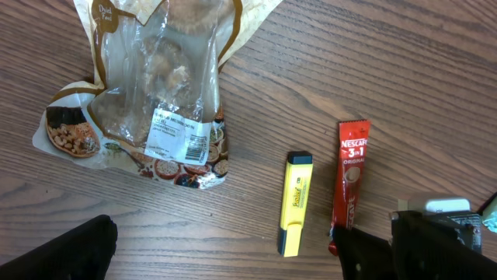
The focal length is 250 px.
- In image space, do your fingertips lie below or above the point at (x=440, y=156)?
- below
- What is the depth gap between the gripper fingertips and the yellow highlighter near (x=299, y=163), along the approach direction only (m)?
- 0.134 m
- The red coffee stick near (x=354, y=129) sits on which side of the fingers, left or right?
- right
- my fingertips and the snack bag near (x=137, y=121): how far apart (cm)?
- 13.1 cm
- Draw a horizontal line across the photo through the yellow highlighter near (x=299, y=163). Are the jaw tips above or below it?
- below
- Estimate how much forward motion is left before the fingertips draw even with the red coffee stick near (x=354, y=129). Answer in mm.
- 156 mm
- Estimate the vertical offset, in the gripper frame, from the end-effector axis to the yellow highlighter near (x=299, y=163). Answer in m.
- down by 0.052 m
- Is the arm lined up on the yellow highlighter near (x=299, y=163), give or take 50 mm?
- no
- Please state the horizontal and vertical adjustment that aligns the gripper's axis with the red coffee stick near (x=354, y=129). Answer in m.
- right by 0.104 m, then down by 0.027 m
